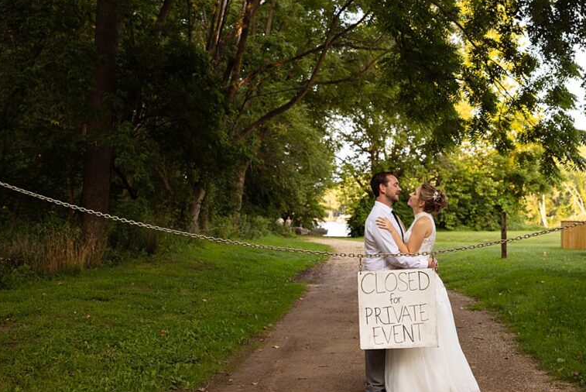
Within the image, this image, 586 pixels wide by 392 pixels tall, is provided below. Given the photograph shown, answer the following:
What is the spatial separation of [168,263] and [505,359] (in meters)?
12.0

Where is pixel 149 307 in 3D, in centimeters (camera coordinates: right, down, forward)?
(-239, 185, 1281)

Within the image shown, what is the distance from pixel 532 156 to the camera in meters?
20.4

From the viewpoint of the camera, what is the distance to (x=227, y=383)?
319 inches

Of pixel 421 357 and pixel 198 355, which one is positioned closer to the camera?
pixel 421 357

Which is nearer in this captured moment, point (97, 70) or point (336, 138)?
point (97, 70)

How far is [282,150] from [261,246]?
107ft

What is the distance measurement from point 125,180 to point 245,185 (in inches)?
898

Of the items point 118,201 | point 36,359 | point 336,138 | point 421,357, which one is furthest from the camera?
point 336,138

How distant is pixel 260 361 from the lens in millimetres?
9297

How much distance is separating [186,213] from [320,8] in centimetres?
859

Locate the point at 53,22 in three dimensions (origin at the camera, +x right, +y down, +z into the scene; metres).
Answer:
(-5.20, -3.76, 16.71)

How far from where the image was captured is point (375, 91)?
27893 mm

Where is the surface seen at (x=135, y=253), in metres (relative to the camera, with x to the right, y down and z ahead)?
(-4.07, 1.49, 19.85)

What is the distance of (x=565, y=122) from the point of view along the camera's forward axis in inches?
753

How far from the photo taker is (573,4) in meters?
15.0

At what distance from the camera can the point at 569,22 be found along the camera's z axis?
15393 mm

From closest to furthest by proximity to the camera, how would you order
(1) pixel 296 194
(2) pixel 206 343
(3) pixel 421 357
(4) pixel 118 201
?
(3) pixel 421 357
(2) pixel 206 343
(4) pixel 118 201
(1) pixel 296 194

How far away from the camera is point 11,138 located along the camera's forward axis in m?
17.3

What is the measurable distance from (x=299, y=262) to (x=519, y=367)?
58.8 feet

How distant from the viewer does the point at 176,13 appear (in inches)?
994

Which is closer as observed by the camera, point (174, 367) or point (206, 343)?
point (174, 367)

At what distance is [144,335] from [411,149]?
4374cm
